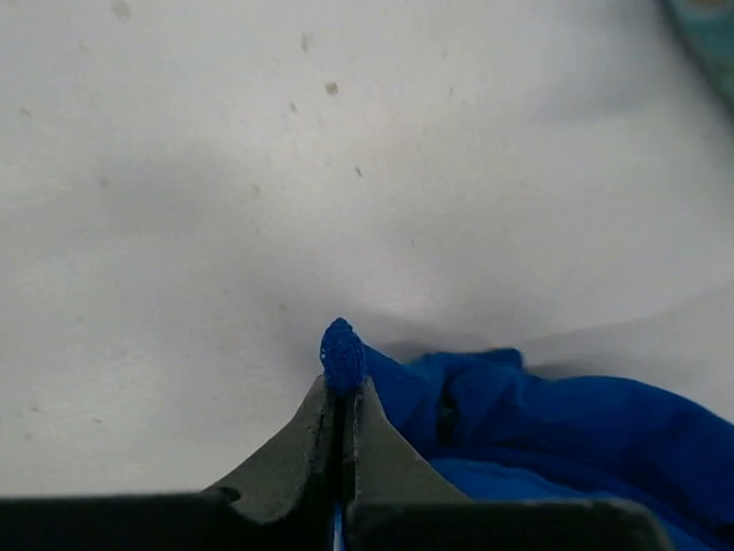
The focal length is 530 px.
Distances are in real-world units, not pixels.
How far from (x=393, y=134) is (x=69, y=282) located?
0.634 feet

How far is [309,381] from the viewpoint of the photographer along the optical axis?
32.0 cm

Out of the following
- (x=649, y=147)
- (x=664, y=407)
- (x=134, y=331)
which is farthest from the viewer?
(x=649, y=147)

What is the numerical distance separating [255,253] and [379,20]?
14.6 cm

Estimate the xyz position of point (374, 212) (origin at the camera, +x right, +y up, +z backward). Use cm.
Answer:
(0.4, 3.7, -31.3)

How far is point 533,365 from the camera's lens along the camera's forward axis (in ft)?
1.19

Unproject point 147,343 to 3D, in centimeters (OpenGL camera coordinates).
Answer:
(-12.1, -3.8, -29.0)

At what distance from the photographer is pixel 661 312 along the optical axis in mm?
387

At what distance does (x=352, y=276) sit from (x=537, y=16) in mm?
193

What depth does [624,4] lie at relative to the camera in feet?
1.10

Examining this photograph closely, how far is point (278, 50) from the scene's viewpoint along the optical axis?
0.929ft

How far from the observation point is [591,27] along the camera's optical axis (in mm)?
331

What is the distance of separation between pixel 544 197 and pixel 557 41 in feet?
0.32

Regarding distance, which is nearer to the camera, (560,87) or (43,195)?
(43,195)

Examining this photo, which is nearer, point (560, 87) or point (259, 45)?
point (259, 45)

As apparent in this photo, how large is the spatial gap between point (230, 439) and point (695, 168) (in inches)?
14.49

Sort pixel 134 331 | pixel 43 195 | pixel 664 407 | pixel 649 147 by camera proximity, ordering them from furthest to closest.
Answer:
pixel 649 147, pixel 664 407, pixel 134 331, pixel 43 195

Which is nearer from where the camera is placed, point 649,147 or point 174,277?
point 174,277

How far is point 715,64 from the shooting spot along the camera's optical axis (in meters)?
0.32

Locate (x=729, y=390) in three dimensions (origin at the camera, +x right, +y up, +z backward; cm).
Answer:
(30.0, -9.6, -42.3)

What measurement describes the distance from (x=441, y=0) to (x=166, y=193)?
188 millimetres

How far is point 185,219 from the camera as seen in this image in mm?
285

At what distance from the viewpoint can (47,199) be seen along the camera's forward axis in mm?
265
